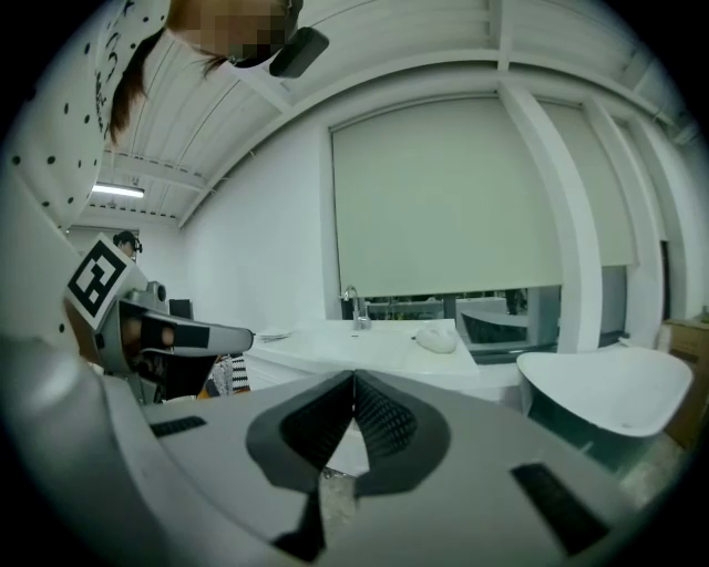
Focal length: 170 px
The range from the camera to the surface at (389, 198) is 1.10 m.
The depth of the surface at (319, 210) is 1.12 m.
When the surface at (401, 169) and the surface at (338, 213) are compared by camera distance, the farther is the surface at (338, 213).
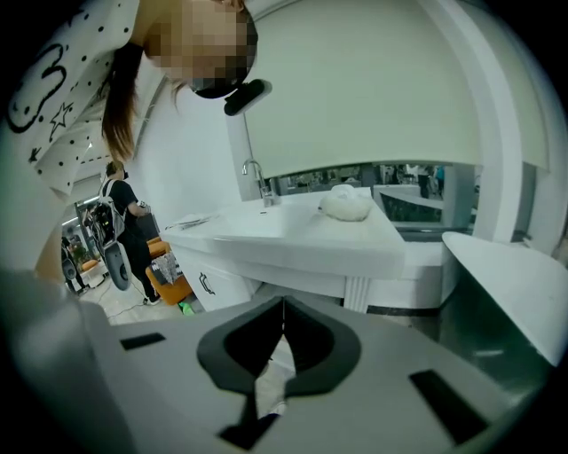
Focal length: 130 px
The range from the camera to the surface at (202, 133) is 0.84 m.
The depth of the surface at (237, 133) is 0.82 m.
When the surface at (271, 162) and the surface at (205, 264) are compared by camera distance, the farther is the surface at (271, 162).
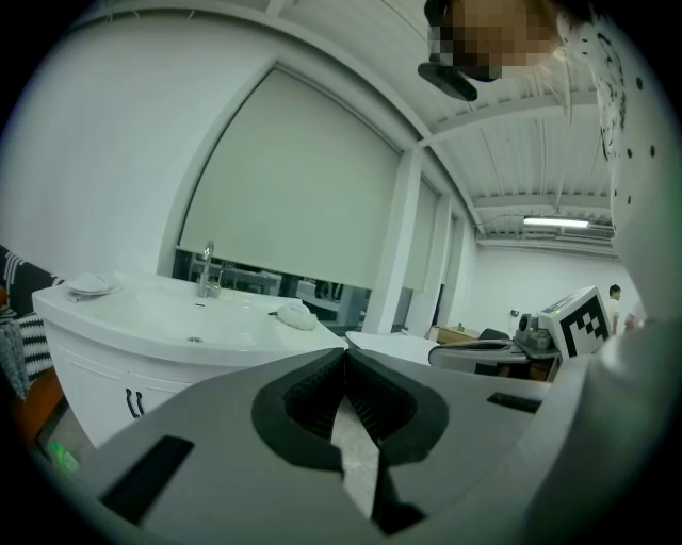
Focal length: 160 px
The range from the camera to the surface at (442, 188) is 2.07 m.
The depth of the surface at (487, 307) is 2.97 m.
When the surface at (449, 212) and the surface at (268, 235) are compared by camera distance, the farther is the surface at (449, 212).
